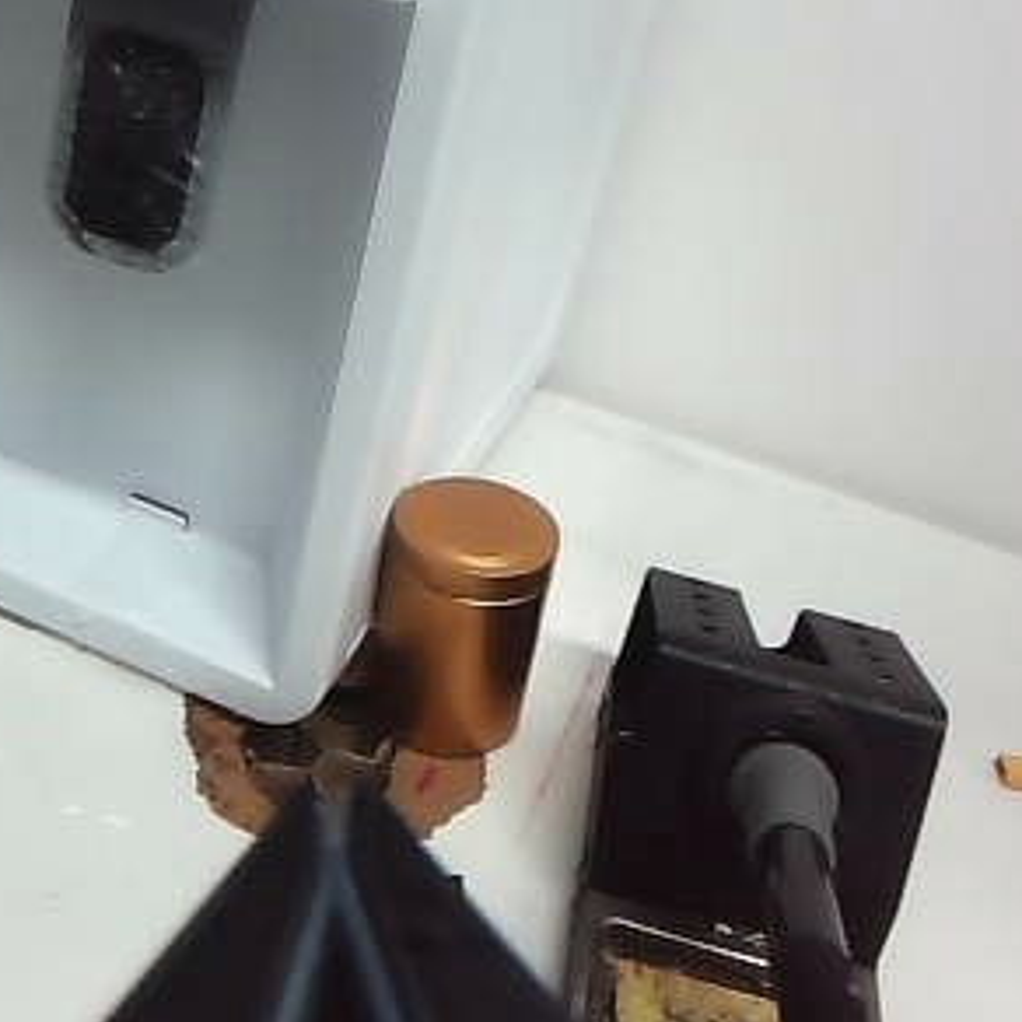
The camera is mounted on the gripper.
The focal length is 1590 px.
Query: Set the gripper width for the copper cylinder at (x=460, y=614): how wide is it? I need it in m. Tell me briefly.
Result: The copper cylinder at (x=460, y=614) has a width of 0.044 m.
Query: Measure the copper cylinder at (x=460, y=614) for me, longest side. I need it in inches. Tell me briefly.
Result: The maximum extent of the copper cylinder at (x=460, y=614) is roughly 3.0 in.
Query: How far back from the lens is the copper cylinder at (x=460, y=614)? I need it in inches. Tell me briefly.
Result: Along the camera's viewing axis, the copper cylinder at (x=460, y=614) is 16.5 in out.
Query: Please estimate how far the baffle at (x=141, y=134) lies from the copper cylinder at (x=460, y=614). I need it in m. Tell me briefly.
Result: As the crow flies, the baffle at (x=141, y=134) to the copper cylinder at (x=460, y=614) is 0.150 m.
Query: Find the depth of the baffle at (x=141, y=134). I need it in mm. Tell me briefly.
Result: In this image, the depth of the baffle at (x=141, y=134) is roughly 370 mm.
